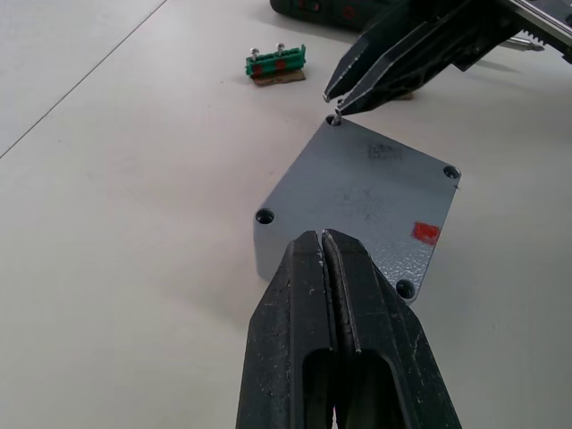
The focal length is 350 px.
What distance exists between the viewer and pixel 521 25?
138 millimetres

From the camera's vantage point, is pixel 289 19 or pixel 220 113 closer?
pixel 220 113

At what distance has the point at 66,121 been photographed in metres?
0.247

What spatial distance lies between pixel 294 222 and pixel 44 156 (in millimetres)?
189

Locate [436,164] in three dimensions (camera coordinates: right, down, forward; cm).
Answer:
(7.1, -2.4, 16.6)

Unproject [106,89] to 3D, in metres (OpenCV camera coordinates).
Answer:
(-0.138, -0.095, 0.268)

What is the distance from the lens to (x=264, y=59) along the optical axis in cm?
26.9

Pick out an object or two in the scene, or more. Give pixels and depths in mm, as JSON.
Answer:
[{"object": "little green bit holder", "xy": [274, 64], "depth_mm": 266}]

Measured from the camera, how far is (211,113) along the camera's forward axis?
0.257 meters

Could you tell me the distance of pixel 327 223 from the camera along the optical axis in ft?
0.466

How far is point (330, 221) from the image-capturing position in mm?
143

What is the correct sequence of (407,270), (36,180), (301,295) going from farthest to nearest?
(36,180)
(407,270)
(301,295)

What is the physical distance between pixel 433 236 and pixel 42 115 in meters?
0.271

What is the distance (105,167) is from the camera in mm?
226

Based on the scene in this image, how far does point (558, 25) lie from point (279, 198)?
0.397ft

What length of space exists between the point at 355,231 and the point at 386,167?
40 mm

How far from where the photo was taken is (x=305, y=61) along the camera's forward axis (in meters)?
0.276

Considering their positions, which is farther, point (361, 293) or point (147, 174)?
point (147, 174)
